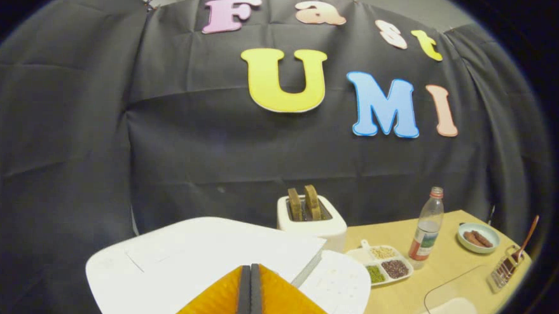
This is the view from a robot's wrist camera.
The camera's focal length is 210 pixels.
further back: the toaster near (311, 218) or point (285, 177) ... Point (285, 177).
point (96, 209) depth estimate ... 51.6 cm.
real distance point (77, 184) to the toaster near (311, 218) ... 78.7 cm.
